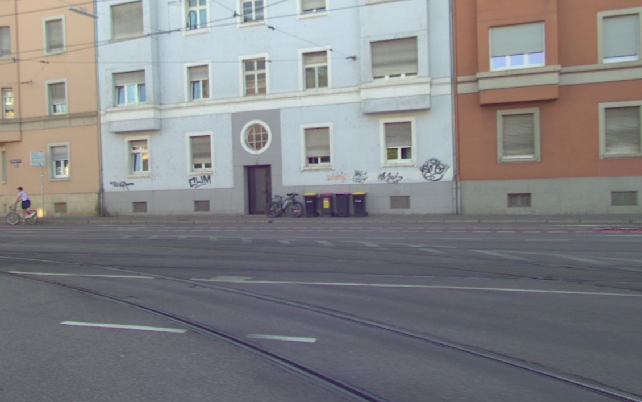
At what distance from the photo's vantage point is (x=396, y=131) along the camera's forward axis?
2496 centimetres

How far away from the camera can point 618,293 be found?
7.28m

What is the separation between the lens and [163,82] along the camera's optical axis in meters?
27.9

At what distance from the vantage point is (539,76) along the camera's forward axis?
2255 centimetres

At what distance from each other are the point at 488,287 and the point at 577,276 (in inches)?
67.7

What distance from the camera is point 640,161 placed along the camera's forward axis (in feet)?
73.3

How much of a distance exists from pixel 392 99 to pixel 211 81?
29.4 ft

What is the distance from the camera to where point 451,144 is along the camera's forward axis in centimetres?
2415

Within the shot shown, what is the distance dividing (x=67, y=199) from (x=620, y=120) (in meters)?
26.2

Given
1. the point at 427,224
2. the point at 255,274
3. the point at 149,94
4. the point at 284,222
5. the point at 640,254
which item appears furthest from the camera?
the point at 149,94

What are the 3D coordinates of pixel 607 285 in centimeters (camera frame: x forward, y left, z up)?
(792, -377, -109)

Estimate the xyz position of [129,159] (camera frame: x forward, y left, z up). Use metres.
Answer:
(28.67, 9.99, 2.09)

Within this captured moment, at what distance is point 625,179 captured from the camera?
73.8 ft

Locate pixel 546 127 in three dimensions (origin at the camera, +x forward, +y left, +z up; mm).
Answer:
(23172, -8773, 2843)

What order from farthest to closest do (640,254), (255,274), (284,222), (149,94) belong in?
(149,94) > (284,222) > (640,254) > (255,274)

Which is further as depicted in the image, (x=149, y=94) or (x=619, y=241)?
(x=149, y=94)

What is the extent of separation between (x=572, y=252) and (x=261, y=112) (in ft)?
57.5

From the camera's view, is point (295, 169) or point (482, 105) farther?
point (295, 169)

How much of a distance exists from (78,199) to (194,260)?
68.7 feet

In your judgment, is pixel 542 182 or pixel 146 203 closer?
pixel 542 182

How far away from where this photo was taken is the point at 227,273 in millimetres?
9651

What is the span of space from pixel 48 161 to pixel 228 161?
11.0 m

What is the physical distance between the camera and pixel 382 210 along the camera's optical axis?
2499cm
